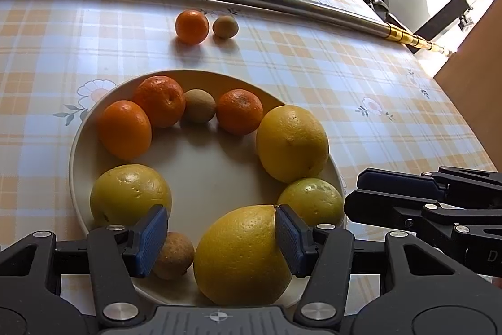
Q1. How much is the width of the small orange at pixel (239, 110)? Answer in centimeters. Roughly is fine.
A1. 4 centimeters

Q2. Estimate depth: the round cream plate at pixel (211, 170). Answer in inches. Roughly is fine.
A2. 10 inches

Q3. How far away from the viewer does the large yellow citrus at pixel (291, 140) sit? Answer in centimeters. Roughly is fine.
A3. 23 centimeters

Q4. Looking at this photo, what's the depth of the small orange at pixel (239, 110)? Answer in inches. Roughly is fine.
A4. 10 inches

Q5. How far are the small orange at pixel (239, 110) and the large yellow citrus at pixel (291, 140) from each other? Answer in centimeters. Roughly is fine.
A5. 5 centimeters

